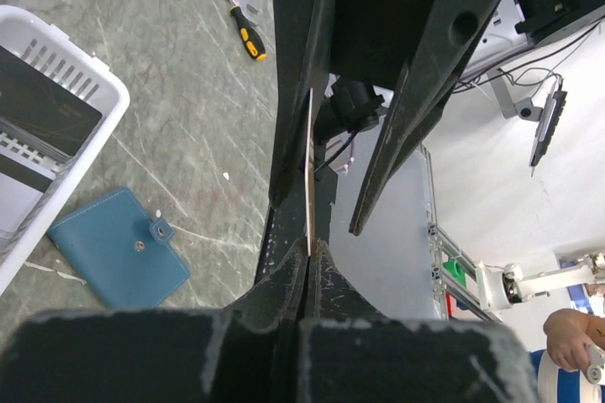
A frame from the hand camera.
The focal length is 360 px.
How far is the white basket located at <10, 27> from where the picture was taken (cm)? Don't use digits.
Twenty-eight centimetres.
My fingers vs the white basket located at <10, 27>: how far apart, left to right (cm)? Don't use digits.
Twenty-four centimetres to the left.
